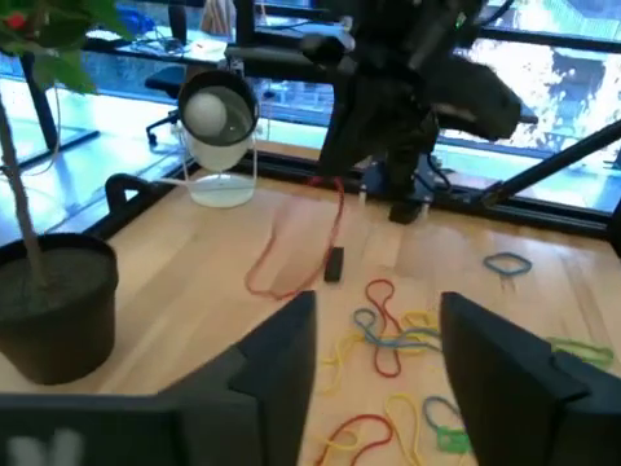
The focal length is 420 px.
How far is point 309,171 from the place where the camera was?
2.511 feet

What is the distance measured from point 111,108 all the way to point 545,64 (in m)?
3.563

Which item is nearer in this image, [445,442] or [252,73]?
[445,442]

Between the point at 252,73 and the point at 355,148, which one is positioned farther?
the point at 252,73

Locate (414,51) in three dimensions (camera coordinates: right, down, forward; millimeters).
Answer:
(68, -118, 269)

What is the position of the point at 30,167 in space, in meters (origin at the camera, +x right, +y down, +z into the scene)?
(-1.763, -0.411, 2.695)

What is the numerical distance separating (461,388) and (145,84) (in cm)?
341.9

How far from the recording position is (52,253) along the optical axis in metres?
0.407

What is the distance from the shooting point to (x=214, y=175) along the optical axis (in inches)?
29.38

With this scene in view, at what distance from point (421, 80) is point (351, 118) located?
0.054 metres

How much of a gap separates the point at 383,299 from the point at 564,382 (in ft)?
1.478

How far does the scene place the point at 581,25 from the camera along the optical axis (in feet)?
9.347

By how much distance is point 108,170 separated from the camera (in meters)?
2.811

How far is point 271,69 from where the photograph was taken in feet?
3.423

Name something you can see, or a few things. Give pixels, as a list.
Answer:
- red band [296,253]

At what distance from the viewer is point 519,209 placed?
68.7 centimetres

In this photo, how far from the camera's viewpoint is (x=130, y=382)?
0.387 metres
